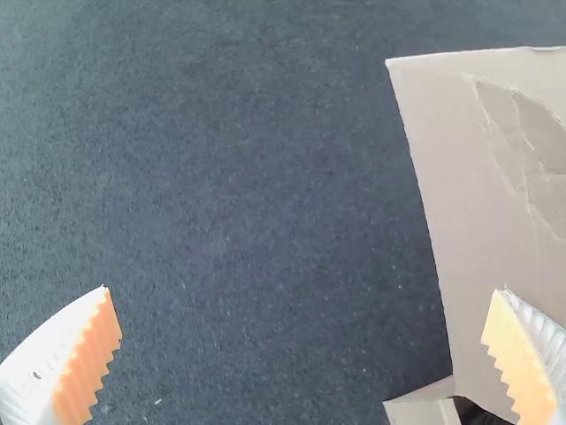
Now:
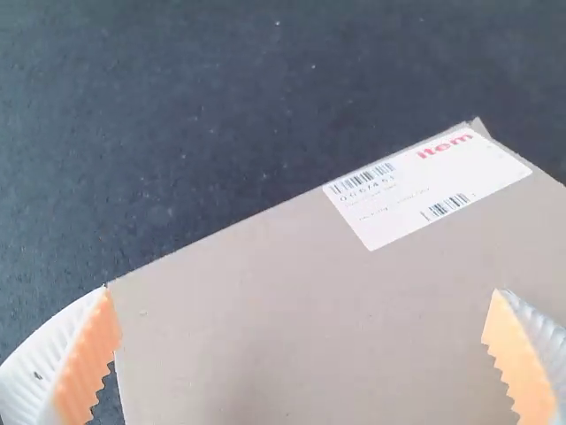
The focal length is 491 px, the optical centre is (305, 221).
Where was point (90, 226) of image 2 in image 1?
[329, 305]
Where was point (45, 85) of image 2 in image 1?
[267, 125]
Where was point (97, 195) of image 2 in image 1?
[340, 273]
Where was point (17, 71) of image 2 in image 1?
[223, 93]
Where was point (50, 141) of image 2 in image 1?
[278, 194]
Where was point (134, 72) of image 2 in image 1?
[382, 150]
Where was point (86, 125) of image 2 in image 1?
[326, 191]
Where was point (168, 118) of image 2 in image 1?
[420, 212]
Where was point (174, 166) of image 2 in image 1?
[426, 264]
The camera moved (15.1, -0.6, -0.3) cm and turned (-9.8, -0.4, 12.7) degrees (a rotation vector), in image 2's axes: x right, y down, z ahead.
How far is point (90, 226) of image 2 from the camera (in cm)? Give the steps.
Same point in image 1: (329, 305)
Lens distortion: too large to triangulate
Depth by eye ≈ 27.3 cm
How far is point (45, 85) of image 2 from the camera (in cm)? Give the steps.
Same point in image 1: (267, 125)
Lens distortion: too large to triangulate
Depth by eye ≈ 29.9 cm
